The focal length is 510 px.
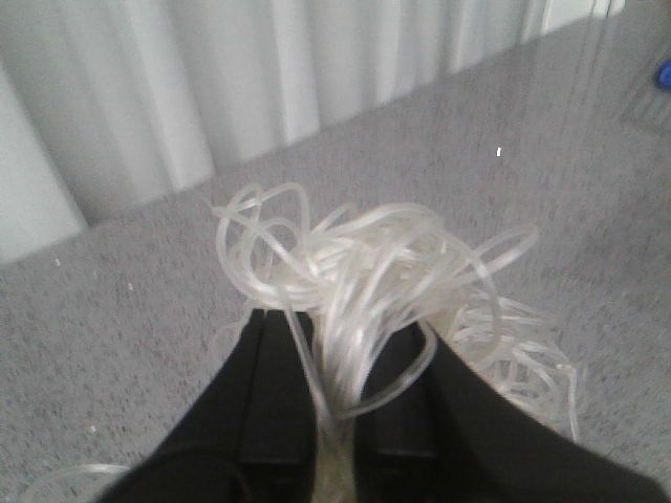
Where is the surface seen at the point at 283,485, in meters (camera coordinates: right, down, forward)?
(-0.007, 0.036, 0.072)

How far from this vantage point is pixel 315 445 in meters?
0.076

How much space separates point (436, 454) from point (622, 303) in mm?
349

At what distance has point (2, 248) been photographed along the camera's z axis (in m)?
0.443

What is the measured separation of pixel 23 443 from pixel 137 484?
314 mm

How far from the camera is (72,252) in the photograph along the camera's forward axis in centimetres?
44.4

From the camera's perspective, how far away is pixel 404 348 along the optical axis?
0.100 metres

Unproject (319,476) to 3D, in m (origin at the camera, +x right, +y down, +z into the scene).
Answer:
(-0.003, 0.044, 0.093)

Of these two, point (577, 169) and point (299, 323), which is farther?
point (577, 169)

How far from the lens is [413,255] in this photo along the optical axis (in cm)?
12.2

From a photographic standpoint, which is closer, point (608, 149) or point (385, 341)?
point (385, 341)

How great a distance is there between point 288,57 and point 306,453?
49.0 cm

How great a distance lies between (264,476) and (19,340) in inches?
14.81

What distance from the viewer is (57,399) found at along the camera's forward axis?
1.098 ft

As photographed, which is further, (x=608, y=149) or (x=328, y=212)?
(x=608, y=149)

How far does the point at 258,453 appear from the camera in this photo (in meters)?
0.071

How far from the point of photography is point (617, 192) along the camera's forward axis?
467mm
